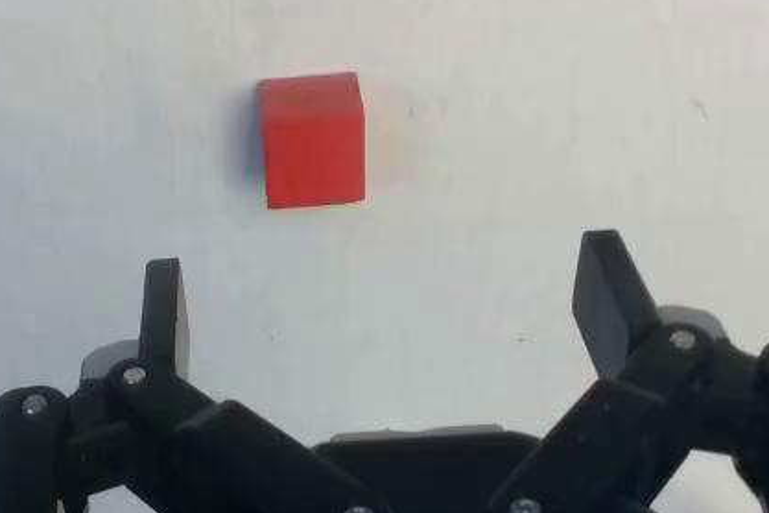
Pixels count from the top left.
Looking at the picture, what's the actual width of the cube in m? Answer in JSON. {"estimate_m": 0.05}
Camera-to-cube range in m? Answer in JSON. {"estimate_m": 0.54}
